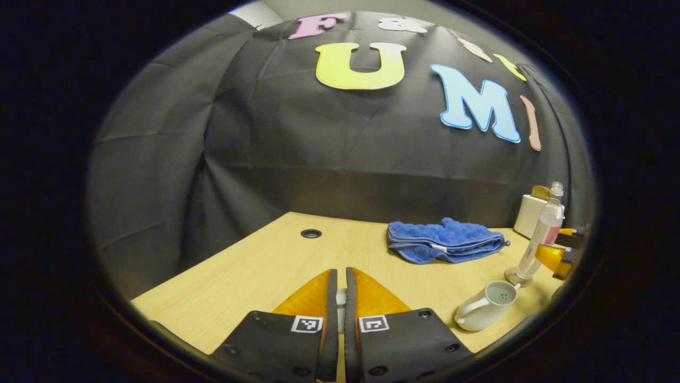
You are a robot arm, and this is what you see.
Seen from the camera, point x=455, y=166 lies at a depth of 448 millimetres.
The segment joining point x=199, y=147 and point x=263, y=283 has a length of 647 millimetres.
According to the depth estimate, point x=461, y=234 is 369 millimetres from the camera.
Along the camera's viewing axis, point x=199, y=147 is 488 millimetres out.
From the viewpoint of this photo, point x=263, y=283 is 220 millimetres away.
